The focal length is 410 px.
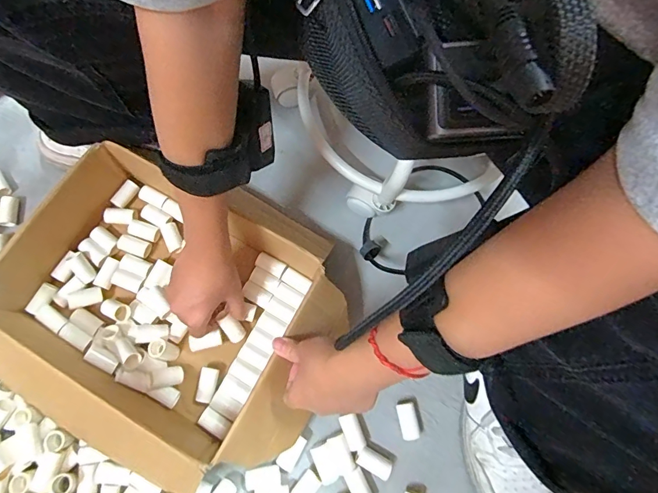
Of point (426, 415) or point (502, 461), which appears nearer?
point (502, 461)

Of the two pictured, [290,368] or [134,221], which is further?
[134,221]

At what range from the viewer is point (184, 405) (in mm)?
448

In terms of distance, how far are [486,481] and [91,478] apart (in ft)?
1.287

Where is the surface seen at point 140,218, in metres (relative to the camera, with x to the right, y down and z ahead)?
(-0.234, -0.036, 0.488)

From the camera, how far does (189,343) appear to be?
453 mm

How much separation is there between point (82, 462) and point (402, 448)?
33.2cm

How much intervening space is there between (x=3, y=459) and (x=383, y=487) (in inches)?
14.99

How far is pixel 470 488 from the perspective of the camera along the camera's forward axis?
476 millimetres

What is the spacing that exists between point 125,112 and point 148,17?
195 millimetres

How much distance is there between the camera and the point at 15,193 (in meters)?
0.489

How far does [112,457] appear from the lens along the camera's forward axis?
421 mm

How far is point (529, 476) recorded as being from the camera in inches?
17.08

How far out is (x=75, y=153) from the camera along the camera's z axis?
47.0cm

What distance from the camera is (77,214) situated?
44.0 centimetres

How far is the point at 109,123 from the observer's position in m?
0.395

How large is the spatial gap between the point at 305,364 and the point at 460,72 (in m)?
0.236

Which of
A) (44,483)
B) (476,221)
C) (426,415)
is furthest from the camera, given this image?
(426,415)

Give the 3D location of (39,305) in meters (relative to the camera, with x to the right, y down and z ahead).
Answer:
(-0.327, 0.066, 0.441)

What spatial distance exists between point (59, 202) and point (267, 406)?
29.8 cm

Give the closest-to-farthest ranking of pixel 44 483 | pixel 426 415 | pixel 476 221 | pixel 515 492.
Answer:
1. pixel 476 221
2. pixel 44 483
3. pixel 515 492
4. pixel 426 415

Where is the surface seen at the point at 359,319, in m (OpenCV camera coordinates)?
(0.032, 0.083, 0.500)

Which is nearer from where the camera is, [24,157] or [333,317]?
[333,317]
